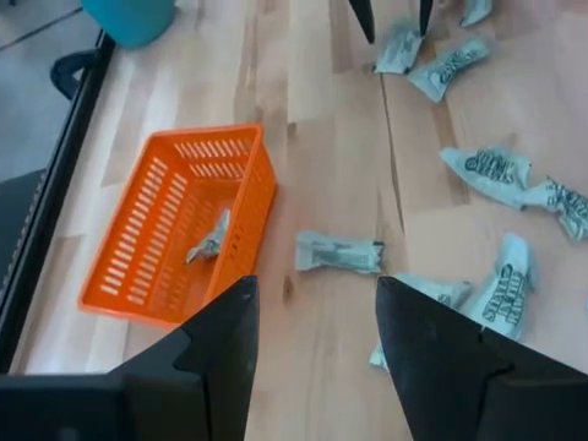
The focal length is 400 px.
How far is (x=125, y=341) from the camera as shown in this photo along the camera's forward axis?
314 millimetres

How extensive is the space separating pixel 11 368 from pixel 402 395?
0.395m

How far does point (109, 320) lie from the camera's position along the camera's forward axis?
1.085 ft

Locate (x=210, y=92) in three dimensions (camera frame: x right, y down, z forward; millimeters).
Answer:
(-89, -135, 418)

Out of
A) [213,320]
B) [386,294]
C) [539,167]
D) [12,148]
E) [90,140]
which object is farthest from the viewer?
[12,148]

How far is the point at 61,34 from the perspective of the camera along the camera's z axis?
2786 mm

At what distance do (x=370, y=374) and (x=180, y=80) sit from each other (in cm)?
37.3

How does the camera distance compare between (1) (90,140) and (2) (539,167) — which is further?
(1) (90,140)

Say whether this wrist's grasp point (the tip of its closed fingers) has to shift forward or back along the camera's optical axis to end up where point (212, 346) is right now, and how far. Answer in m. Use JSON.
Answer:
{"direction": "back", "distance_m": 0.043}

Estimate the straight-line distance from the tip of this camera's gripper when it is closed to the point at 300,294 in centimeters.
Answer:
16.8

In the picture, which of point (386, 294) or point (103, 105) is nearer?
point (386, 294)

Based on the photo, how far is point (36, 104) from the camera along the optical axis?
2456mm

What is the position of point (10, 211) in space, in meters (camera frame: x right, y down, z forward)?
(-1.472, -0.047, 1.999)

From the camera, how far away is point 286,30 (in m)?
0.416

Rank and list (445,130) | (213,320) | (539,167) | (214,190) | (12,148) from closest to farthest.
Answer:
(213,320), (539,167), (445,130), (214,190), (12,148)

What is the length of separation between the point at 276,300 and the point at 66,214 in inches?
10.96

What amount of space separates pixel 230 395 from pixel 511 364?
0.155ft

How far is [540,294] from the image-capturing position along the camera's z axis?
0.220 meters

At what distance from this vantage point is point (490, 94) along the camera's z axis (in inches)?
11.36

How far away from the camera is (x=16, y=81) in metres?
2.733

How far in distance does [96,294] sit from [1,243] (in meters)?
2.083

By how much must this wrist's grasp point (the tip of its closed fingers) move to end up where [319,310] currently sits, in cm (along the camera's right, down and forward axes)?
(1.0, 4.0, 15.4)

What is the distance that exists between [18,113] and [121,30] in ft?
8.450

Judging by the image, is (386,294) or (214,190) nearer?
(386,294)

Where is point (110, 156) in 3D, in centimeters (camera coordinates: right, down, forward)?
(-20.5, -7.2, 43.7)

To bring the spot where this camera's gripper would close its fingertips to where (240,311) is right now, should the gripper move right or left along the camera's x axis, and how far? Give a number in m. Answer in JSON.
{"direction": "left", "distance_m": 0.018}

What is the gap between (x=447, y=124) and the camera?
29.1 centimetres
